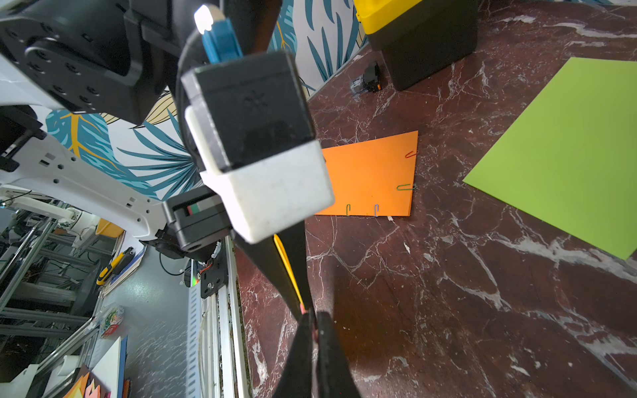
### Seen from the camera, does reaching the lime green document near (558,167) from its left put the hand between the orange document near (370,167) and the lime green document near (558,167)?
yes

### To touch the orange document near (370,167), would the camera have to travel farther than the lime green document near (558,167) is from it?
yes

### If the lime green document near (558,167) slid a bit rightward in the camera's view, would the room between it and the gripper become smaller or larger?
larger

